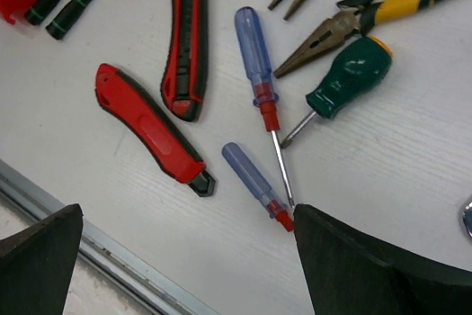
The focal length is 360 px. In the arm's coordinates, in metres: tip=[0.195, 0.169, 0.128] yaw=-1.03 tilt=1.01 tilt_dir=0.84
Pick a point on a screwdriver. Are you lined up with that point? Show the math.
Screwdriver: at (362, 64)
Where the gripper would land if it went straight down: (263, 205)
Gap right in the picture ≈ 0.074 m
Gap up in the picture ≈ 0.093 m
Picture right, in the arm's axes = (cos(yaw), sin(yaw)) = (cos(-1.03), sin(-1.03)) = (0.515, -0.857)
Picture up, in the arm's axes = (-sin(yaw), cos(yaw)) = (0.857, 0.515)
Move = gap right × picture right + gap up × picture up = 0.074 × (0.515, -0.857) + 0.093 × (0.857, 0.515) = (0.118, -0.016) m
New position = tip + move = (0.195, 0.169) + (0.118, -0.016) = (0.313, 0.153) m
Distance to move = √(0.118² + (-0.016)²) = 0.119 m
Lined up (within 0.02 m)? 0.119 ≥ 0.02, so no
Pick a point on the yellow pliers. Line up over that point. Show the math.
Yellow pliers: at (359, 16)
Where the gripper would land if it went straight down: (263, 205)
Gap right in the picture ≈ 0.074 m
Gap up in the picture ≈ 0.134 m
Picture right, in the arm's axes = (cos(yaw), sin(yaw)) = (cos(-1.03), sin(-1.03)) = (0.515, -0.857)
Picture up, in the arm's axes = (-sin(yaw), cos(yaw)) = (0.857, 0.515)
Move = gap right × picture right + gap up × picture up = 0.074 × (0.515, -0.857) + 0.134 × (0.857, 0.515) = (0.153, 0.006) m
New position = tip + move = (0.195, 0.169) + (0.153, 0.006) = (0.348, 0.175) m
Distance to move = √(0.153² + 0.006²) = 0.153 m
Already lined up (within 0.02 m)? 0.153 ≥ 0.02, so no
